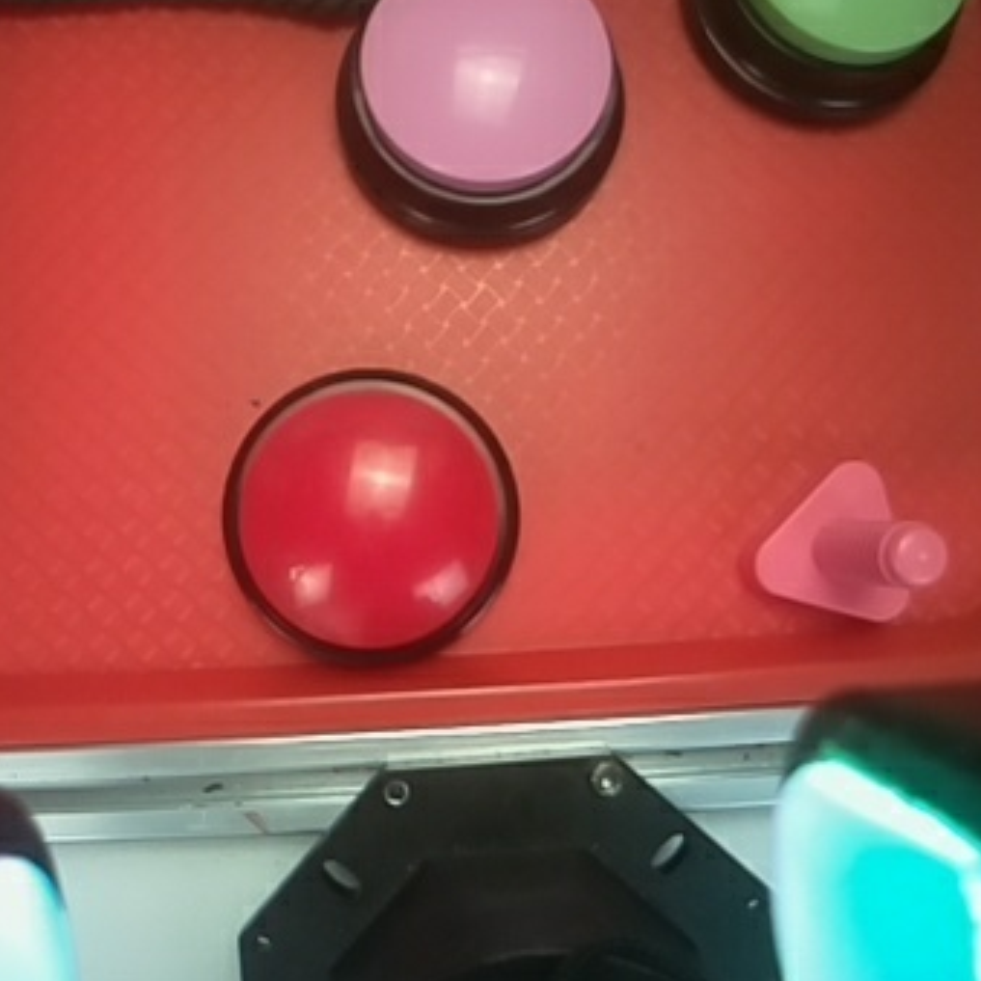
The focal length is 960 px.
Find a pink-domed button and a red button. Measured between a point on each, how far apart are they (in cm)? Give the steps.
Pink-domed button: pixel (481, 82), depth ≈ 25.8 cm
Red button: pixel (371, 513), depth ≈ 25.3 cm
Offset in the image plane ≈ 12.1 cm
Depth offset = 25.8 − 25.3 = 0.5 cm
Total distance = √(offset in the image plane² + depth offset²) = √(12.1² + 0.5²) = 12.1 cm
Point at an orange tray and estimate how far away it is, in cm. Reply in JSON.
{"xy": [70, 348], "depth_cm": 29.1}
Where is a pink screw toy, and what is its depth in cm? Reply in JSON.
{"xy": [858, 551], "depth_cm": 26.5}
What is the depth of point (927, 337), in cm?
29.4
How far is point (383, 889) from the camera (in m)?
0.265
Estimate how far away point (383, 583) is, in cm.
25.4
